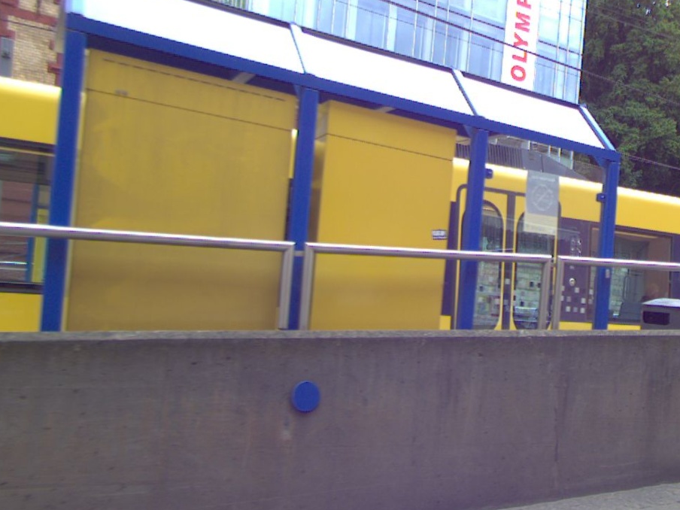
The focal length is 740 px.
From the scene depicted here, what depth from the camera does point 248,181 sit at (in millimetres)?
4381

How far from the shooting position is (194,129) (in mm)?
4249

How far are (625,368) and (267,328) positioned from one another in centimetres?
252

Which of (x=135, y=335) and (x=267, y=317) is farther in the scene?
(x=267, y=317)

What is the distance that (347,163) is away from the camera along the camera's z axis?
4.61m

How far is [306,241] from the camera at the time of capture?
438cm

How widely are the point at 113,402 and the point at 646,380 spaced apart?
3.58 meters

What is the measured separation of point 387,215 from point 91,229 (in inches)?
67.2

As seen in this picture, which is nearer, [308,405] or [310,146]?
[308,405]

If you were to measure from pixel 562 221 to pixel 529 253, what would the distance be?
4118 millimetres

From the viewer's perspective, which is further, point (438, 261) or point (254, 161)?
point (438, 261)

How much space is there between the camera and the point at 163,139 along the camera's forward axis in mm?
4203

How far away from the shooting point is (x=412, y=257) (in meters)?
4.79

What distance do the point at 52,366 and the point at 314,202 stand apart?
1674 mm

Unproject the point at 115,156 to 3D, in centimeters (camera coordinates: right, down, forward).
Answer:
(-115, -49, 413)

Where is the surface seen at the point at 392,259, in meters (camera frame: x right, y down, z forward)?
(0.34, 0.02, 4.76)

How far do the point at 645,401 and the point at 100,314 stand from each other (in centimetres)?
363

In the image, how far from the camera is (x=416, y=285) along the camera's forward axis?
480 centimetres

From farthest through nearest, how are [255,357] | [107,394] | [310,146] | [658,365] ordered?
[658,365]
[310,146]
[255,357]
[107,394]

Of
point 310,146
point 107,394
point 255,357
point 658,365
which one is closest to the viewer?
point 107,394

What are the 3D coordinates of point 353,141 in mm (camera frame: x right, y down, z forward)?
(88, -665, 4634)

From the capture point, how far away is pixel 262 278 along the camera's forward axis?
14.4ft

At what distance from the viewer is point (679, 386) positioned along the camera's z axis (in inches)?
205
